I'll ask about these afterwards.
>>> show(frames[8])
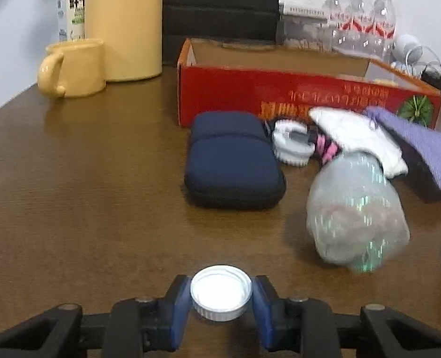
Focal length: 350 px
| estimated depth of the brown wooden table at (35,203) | 247 mm |
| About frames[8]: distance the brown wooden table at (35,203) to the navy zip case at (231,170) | 154 mm |
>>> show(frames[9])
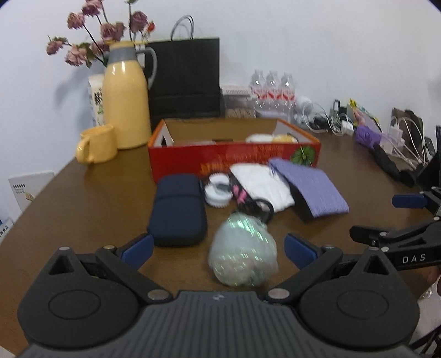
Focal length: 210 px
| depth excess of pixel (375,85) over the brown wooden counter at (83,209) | 488 mm |
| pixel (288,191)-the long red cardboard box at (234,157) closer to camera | pixel (288,191) |
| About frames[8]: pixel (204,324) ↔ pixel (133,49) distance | 499 mm |
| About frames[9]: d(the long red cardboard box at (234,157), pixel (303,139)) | 189 mm |
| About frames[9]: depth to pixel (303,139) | 435 mm |
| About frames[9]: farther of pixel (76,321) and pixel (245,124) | pixel (245,124) |
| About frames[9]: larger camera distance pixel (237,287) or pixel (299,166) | pixel (299,166) |
